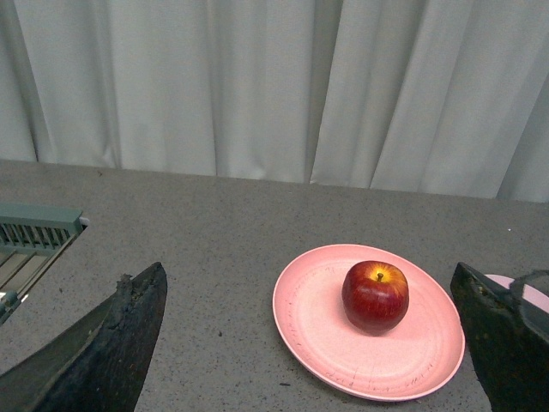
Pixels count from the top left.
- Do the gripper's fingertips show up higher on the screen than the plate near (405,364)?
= yes
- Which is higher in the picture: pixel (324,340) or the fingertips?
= the fingertips
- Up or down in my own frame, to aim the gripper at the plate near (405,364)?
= down
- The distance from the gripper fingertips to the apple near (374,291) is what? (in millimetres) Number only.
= 303
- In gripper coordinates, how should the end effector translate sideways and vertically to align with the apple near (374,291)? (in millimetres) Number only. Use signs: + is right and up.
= [101, -199]
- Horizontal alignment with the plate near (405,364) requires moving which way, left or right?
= right
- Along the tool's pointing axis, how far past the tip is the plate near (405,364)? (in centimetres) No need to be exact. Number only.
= 17
